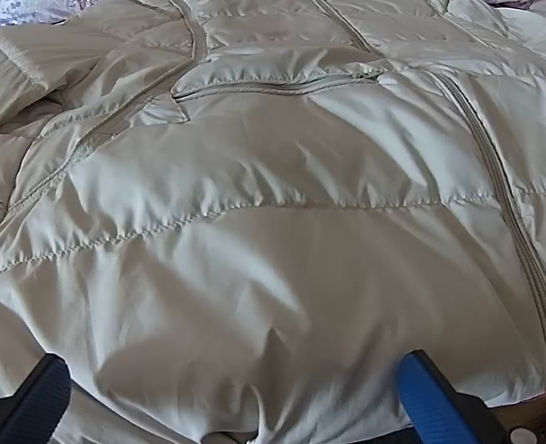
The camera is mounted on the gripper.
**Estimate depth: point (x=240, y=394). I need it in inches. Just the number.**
4.6

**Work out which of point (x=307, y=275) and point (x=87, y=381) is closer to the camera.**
point (x=87, y=381)

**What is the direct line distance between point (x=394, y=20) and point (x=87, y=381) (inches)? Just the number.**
15.9

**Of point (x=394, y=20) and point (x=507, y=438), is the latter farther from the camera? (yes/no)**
no

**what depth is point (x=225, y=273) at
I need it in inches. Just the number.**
5.7

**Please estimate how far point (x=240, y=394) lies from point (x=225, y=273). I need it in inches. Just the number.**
1.8

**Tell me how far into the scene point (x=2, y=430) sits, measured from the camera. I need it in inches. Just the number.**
2.5

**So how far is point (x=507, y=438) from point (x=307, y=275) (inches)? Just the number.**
3.6

